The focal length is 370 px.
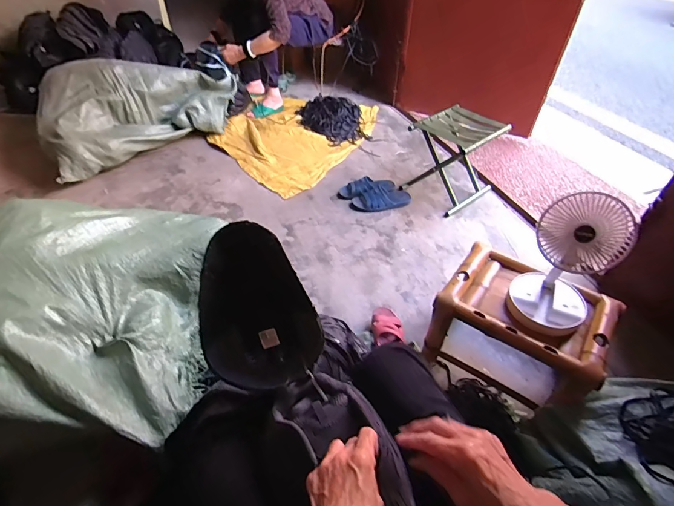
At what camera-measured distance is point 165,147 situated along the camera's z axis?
1.930 metres

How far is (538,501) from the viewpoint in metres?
0.351

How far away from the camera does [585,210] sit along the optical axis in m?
0.709

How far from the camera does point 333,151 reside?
1.855 m

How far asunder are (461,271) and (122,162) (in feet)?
5.388

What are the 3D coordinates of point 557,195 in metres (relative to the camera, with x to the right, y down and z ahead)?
(0.974, -0.253, 1.646)

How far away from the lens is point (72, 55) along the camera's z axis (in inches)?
83.06

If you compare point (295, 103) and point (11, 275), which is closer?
point (11, 275)

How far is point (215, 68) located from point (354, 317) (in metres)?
1.559

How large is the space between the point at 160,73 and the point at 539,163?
6.294 ft

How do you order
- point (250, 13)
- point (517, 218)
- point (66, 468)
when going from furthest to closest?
point (250, 13)
point (517, 218)
point (66, 468)

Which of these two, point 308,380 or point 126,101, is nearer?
point 308,380

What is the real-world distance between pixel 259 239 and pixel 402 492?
360 millimetres

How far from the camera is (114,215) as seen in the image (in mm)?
969

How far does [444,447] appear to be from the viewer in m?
0.374

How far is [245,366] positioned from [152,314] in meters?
0.440

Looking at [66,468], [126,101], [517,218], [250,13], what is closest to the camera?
[66,468]

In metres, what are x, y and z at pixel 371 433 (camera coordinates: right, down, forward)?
(0.038, 0.202, 0.417)

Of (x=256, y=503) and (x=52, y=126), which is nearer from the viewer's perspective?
(x=256, y=503)

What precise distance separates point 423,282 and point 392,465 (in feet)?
2.745

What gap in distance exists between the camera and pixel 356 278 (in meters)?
1.268

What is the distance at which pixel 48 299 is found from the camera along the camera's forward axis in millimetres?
776

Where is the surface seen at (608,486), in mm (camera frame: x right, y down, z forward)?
(481, 412, 659)
